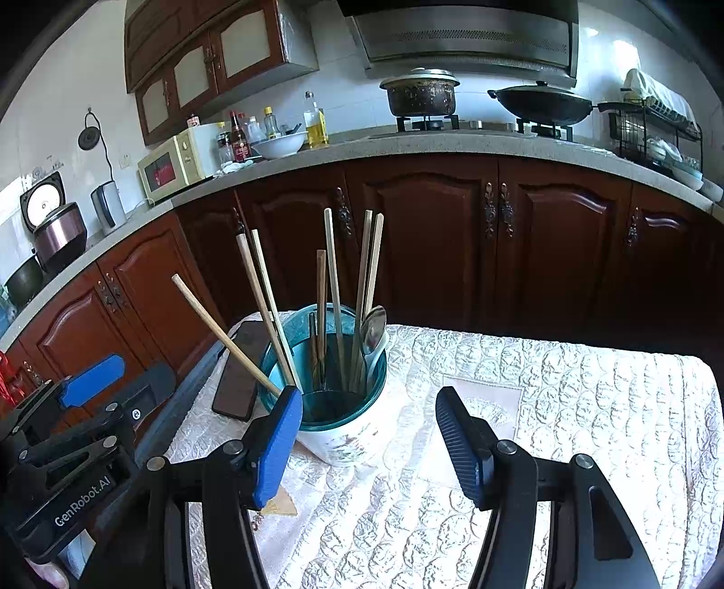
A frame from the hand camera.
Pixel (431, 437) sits 29.2 centimetres from the camera.
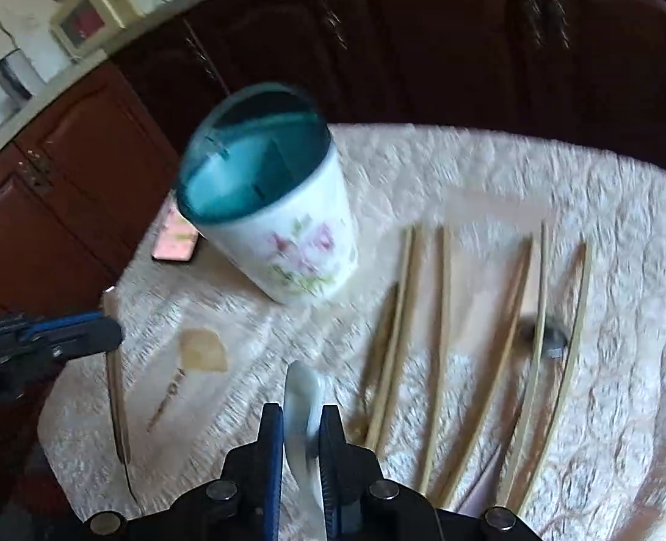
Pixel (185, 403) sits 26.6 centimetres from the camera.
